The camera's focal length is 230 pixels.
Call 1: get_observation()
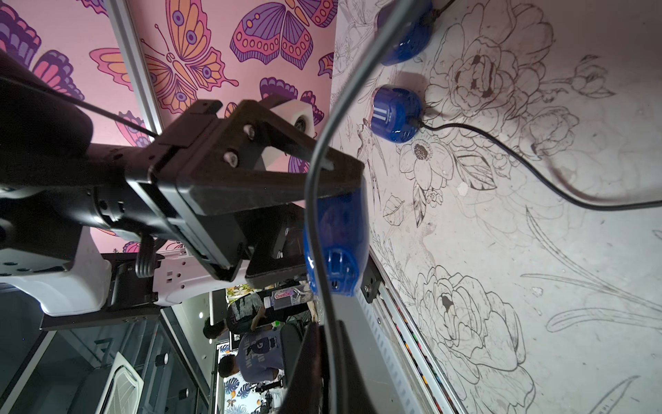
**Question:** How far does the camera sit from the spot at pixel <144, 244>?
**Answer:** 0.142m or so.

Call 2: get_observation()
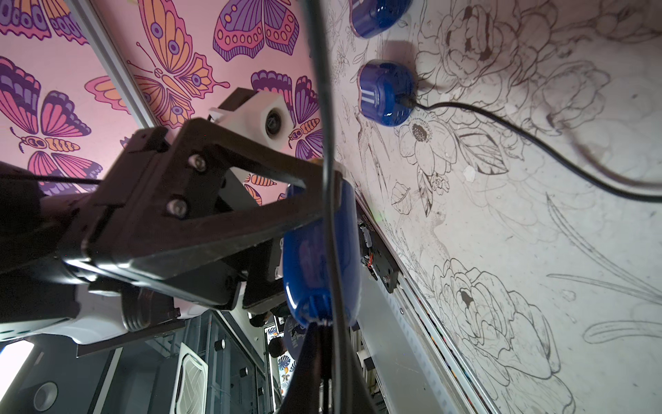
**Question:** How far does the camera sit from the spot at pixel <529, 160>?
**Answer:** It's 0.135m away.

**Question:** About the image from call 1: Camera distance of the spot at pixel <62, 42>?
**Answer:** Maybe 0.436m.

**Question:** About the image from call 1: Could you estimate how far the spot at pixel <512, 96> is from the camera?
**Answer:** Close to 0.166m.

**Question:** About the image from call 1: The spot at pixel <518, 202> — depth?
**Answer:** The depth is 0.169m.

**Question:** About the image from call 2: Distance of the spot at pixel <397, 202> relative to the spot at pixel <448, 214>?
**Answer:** Just about 0.094m.

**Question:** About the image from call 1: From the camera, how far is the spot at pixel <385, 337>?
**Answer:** The spot at pixel <385, 337> sits about 0.376m away.

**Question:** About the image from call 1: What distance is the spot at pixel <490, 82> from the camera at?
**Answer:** Approximately 0.180m.

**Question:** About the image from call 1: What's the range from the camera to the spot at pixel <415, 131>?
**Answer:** It's roughly 0.257m from the lens.

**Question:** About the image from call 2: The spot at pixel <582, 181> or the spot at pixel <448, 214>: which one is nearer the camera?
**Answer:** The spot at pixel <582, 181>, it seems.

